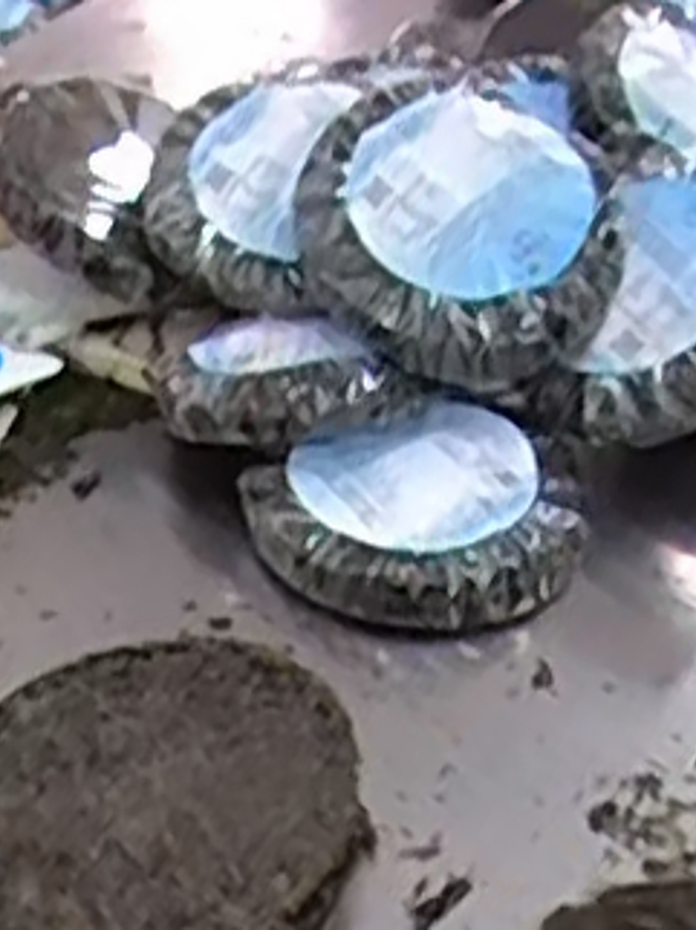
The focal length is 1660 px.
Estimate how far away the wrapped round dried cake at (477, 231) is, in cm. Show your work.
Endpoints: (295, 231), (618, 231)
Actual span ≈ 20.2 cm
Span in the image = 618 − 295 = 323 px
Distance from the camera = focal length × actual span ÷ span in the image = 1660 × 20.2 ÷ 323 = 103.8 cm
